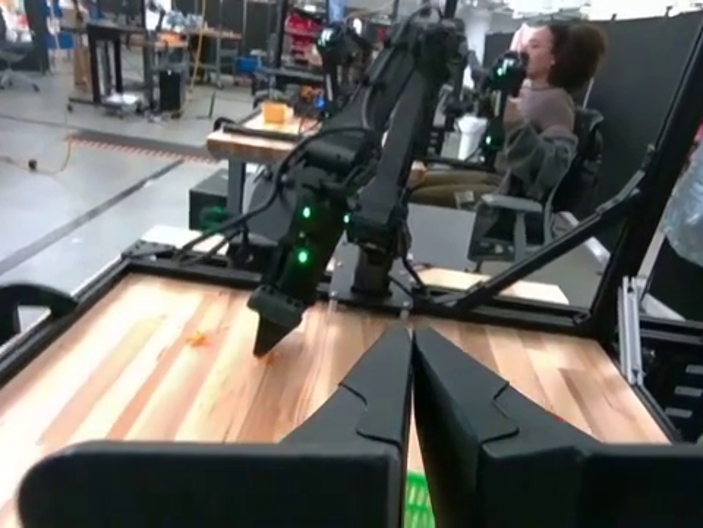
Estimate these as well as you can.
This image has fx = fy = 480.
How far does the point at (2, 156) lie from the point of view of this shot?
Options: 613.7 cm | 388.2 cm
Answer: 388.2 cm
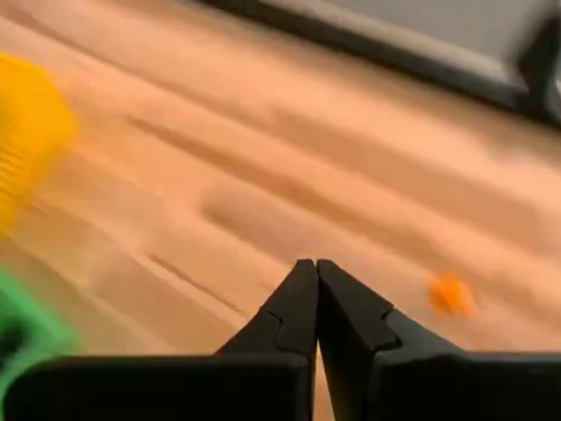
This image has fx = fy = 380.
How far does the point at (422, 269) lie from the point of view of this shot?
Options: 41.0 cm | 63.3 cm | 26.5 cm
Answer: 26.5 cm
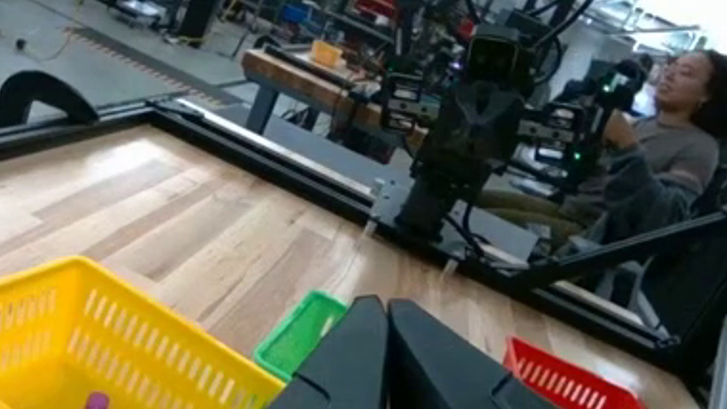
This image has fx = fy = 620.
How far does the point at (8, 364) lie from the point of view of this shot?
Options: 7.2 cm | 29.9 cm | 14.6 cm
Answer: 29.9 cm
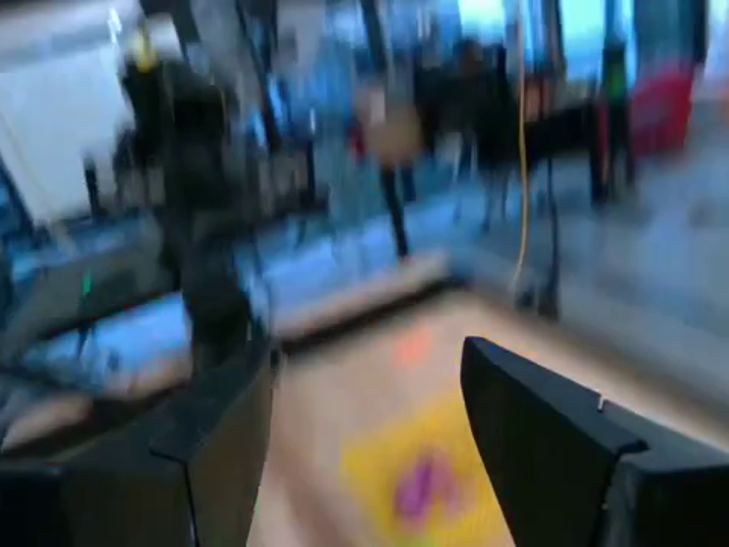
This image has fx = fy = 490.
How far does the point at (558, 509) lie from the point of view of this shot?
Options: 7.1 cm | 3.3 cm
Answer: 7.1 cm
